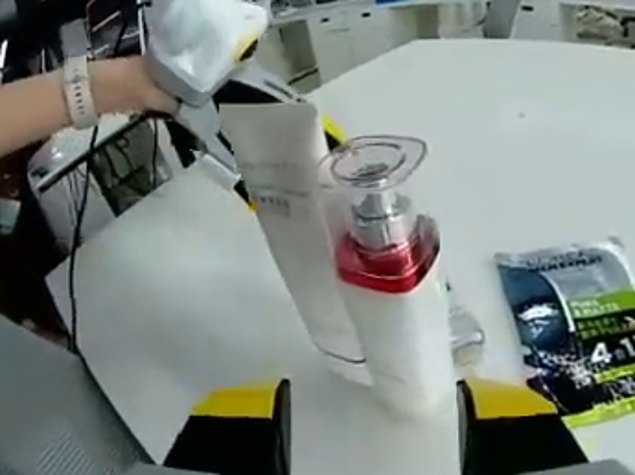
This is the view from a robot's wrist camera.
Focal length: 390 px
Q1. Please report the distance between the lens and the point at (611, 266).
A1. About 23.9 centimeters from the camera.

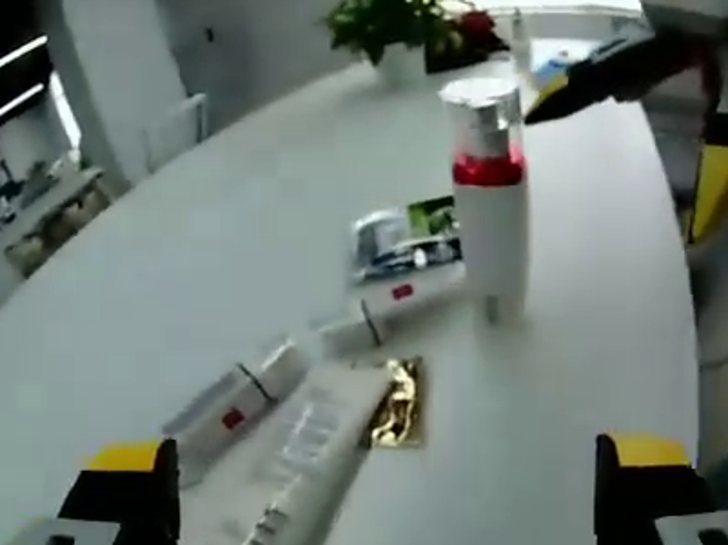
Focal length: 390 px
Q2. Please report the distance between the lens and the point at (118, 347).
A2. About 35.4 centimeters from the camera.

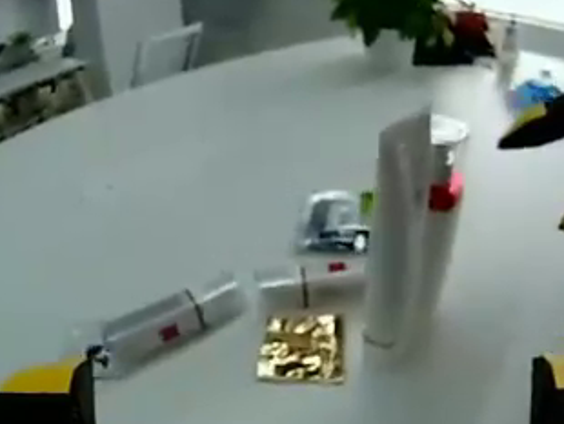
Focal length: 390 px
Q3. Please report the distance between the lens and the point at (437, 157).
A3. About 20.9 centimeters from the camera.

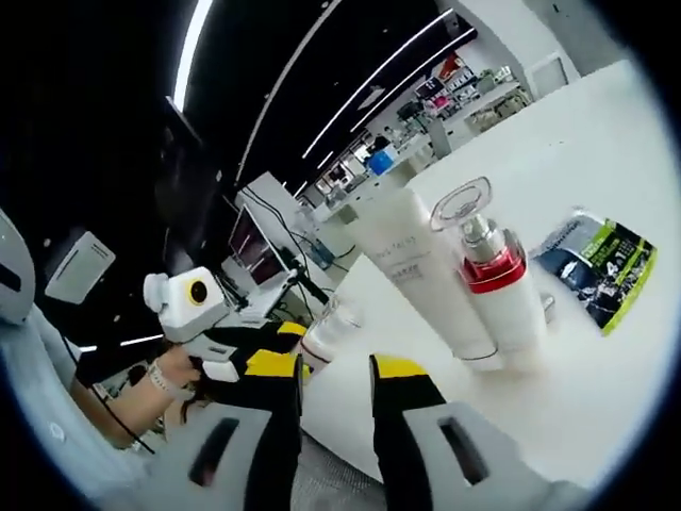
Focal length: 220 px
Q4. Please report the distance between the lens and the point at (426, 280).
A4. About 13.1 centimeters from the camera.

